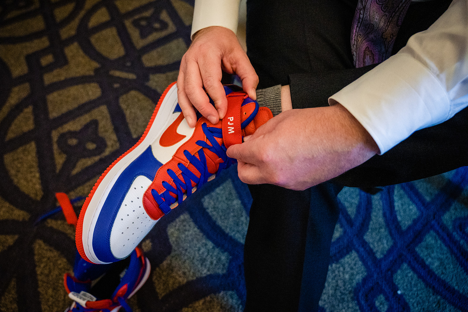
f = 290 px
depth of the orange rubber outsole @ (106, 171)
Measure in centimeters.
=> Approximately 41.0 cm.
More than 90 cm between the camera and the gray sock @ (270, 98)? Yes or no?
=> No
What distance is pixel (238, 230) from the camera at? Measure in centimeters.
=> That's 50.6 cm.
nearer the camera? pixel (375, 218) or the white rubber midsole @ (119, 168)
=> Going with the white rubber midsole @ (119, 168).
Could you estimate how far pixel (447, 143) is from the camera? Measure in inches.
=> Its depth is about 11.7 in.
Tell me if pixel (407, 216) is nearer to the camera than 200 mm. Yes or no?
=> No
